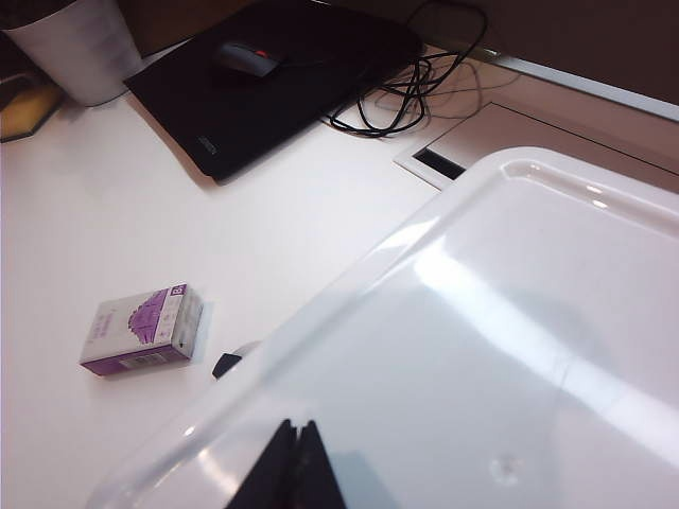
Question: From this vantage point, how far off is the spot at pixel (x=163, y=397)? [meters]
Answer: 0.332 m

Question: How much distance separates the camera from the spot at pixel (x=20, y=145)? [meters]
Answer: 0.714 m

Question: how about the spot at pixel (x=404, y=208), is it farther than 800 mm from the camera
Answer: no

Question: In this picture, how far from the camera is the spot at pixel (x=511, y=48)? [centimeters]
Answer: 43.7 cm

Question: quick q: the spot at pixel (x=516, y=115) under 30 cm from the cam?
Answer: no

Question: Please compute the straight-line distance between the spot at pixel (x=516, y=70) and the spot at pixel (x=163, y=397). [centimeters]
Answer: 42.1 cm

